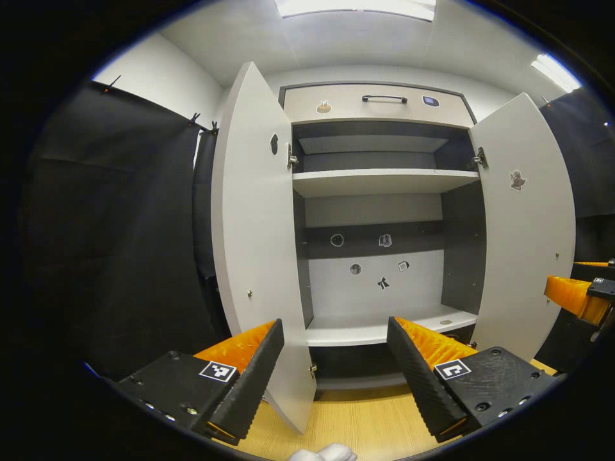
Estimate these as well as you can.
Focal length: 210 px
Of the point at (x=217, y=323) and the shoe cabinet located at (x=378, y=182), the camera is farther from the point at (x=217, y=323).
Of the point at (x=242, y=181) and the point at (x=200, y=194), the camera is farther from the point at (x=200, y=194).
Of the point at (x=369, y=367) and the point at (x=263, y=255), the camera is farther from the point at (x=369, y=367).
